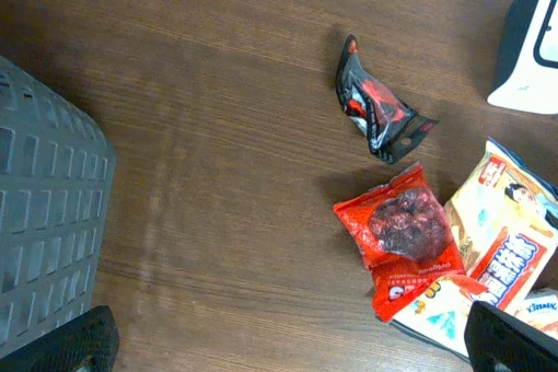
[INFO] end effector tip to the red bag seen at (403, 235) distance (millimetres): 271
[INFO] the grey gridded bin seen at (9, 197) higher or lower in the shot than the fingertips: higher
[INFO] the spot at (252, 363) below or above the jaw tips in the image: below
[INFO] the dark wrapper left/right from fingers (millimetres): right by 91
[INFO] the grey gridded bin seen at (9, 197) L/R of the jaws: left
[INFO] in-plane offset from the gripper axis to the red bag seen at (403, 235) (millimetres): right by 106 / down by 112
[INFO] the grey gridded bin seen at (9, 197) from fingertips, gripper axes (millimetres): left by 169 / down by 20 / forward by 117
